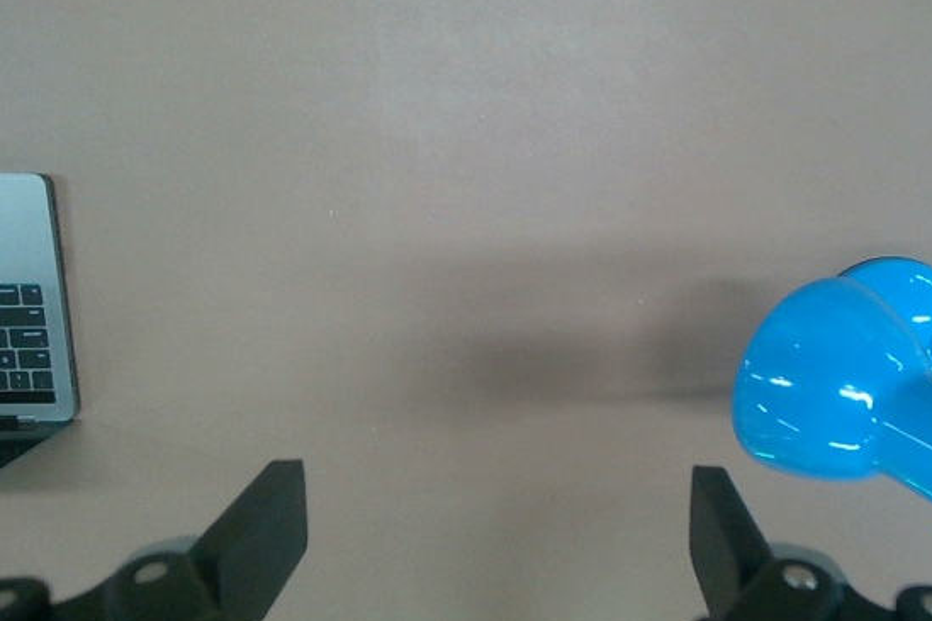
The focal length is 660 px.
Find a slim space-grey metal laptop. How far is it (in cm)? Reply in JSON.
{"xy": [39, 394], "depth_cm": 55.1}
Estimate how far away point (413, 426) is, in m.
0.572
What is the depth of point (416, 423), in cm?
57.2
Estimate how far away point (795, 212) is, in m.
0.550
